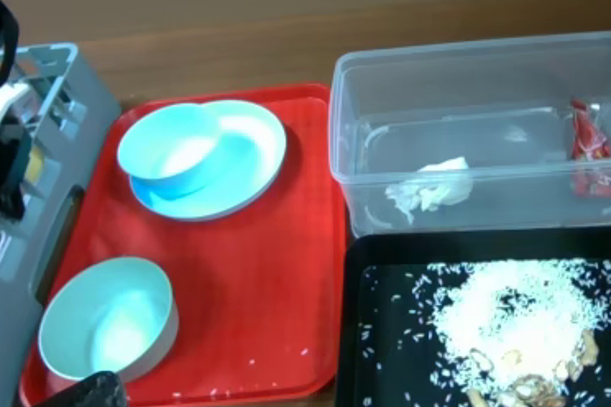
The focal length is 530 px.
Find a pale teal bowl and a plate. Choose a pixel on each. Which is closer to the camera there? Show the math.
Pale teal bowl: at (110, 319), depth: about 50.7 cm
Plate: at (252, 145), depth: about 62.3 cm
Compare the depths: 50.7 < 62.3
Closer: pale teal bowl
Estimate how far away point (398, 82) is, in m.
0.590
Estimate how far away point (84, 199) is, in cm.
59.9
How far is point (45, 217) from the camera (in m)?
0.549
